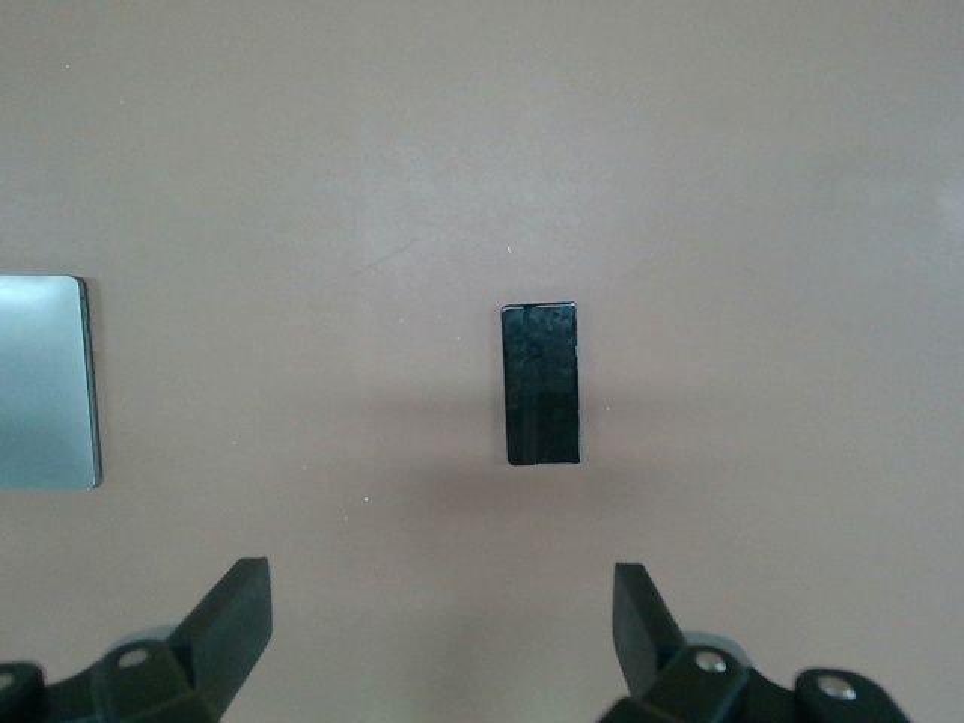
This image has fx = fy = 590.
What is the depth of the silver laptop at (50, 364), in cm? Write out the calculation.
Physical size ≈ 21.1 cm
Endpoints: (50, 276), (50, 487)
Size in the image = 487 - 276 = 211 px
Depth = focal length × physical size / size in the image = 590 × 21.1 / 211 = 59.0 cm
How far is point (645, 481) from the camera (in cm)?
58.1
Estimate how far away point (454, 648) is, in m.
0.605
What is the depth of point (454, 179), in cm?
54.5
